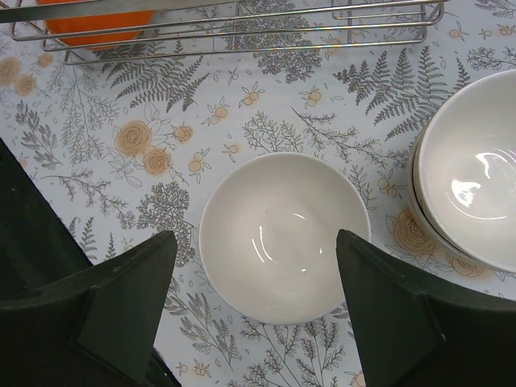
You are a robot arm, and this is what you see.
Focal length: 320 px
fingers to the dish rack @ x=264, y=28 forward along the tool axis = 10.6 in
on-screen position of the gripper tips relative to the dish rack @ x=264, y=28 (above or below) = below
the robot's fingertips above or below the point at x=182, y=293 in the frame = above
